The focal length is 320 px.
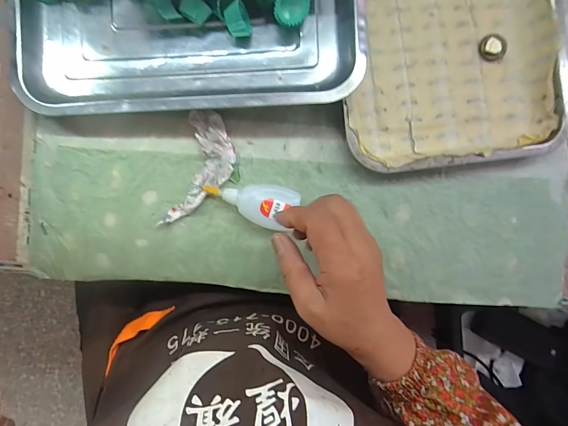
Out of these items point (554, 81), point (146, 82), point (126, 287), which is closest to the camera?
point (146, 82)

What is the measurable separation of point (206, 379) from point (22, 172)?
292 mm

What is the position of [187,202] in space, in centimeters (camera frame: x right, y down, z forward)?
(-10.3, -1.1, 33.0)

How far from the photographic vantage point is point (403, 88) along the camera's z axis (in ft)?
1.203

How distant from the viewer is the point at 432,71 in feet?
1.214

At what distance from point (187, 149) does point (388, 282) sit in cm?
26.7

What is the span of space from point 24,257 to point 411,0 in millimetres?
507

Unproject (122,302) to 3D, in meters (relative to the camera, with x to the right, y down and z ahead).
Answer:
(-0.223, 0.123, 0.418)

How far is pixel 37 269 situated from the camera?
0.322 meters

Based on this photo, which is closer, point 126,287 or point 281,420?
point 281,420

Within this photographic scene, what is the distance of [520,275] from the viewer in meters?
0.390

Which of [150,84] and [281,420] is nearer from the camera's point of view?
[281,420]

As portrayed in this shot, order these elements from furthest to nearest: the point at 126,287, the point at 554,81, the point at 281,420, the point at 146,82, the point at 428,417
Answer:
the point at 126,287 → the point at 554,81 → the point at 146,82 → the point at 428,417 → the point at 281,420

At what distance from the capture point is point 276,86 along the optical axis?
32.9 centimetres

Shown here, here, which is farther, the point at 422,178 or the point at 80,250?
the point at 422,178

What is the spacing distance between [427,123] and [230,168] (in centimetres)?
22.2

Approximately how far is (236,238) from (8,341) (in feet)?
3.985

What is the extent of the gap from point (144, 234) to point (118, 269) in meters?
0.048

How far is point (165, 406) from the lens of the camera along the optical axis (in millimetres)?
215

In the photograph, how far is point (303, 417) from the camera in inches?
8.48

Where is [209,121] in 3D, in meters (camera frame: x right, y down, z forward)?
(-0.079, -0.096, 0.329)

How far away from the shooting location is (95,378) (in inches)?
14.93

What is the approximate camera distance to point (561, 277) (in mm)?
395
